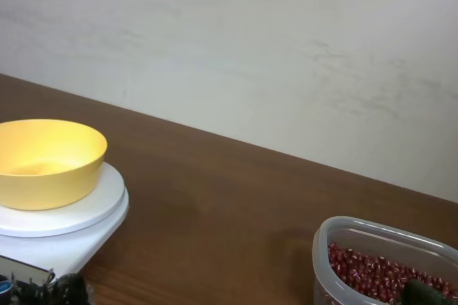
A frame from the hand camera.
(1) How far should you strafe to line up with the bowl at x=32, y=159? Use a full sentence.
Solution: I need to move sideways to line up with the bowl at x=32, y=159, and the move is 23.5 centimetres to the left.
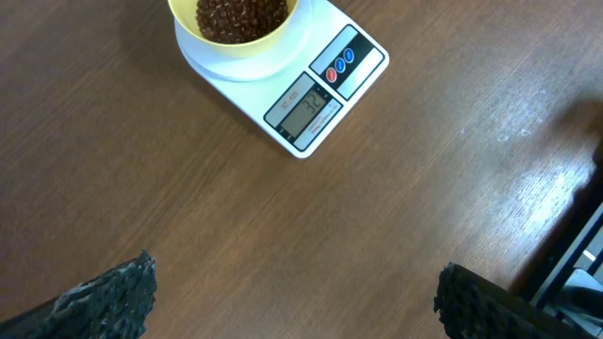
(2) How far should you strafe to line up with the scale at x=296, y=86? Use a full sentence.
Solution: I need to move sideways to line up with the scale at x=296, y=86, and the move is 0.5 centimetres to the left.
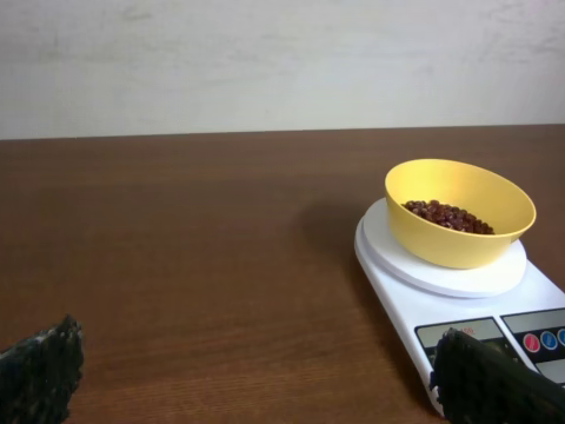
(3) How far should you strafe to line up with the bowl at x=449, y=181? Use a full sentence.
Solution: I need to move sideways to line up with the bowl at x=449, y=181, and the move is 17.9 centimetres to the right.
